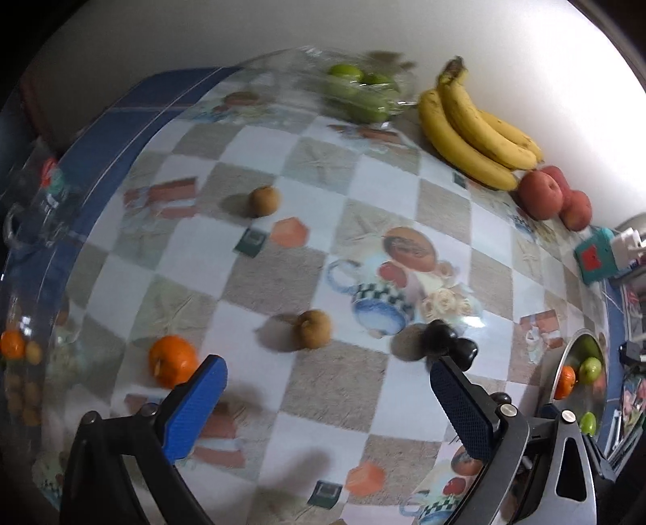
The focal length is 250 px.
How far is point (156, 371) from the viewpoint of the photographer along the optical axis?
0.120 metres

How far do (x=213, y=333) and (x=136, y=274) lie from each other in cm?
9.3

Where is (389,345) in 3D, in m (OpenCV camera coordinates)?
(0.047, 0.046, 0.180)

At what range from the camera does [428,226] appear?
0.720 feet

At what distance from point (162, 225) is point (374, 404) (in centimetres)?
23.1

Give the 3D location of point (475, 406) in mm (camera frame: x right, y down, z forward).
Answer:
(54, 45, 71)

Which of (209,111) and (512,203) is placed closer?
(209,111)

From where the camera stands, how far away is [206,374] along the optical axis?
9.1 cm

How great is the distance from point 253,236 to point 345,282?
8.3cm

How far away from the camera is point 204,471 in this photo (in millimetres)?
127

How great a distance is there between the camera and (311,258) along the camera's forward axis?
0.193 m

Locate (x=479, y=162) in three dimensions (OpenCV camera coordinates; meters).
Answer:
(0.187, -0.149, 0.236)

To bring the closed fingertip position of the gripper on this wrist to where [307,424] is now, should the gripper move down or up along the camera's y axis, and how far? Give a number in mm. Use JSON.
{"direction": "down", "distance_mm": 62}

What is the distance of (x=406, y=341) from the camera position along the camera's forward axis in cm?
18.2

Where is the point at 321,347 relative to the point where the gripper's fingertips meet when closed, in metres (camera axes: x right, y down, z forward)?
(-0.004, 0.010, 0.042)

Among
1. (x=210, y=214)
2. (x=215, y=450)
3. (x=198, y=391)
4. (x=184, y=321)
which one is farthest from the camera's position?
(x=210, y=214)

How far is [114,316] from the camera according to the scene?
0.152 metres

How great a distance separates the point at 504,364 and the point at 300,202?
24.7cm

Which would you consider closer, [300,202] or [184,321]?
[184,321]

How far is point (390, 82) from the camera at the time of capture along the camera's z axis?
0.842 ft

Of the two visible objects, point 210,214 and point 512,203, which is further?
point 512,203

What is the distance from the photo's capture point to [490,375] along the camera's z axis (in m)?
0.181

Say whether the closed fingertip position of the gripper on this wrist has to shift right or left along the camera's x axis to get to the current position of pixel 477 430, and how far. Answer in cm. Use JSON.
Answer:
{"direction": "right", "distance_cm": 5.3}

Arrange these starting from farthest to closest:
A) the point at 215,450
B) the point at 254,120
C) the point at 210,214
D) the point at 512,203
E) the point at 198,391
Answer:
the point at 512,203 > the point at 254,120 > the point at 210,214 > the point at 215,450 > the point at 198,391

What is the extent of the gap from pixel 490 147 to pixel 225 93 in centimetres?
36.5

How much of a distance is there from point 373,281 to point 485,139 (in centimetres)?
23.0

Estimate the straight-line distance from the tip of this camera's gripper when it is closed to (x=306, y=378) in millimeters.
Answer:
48
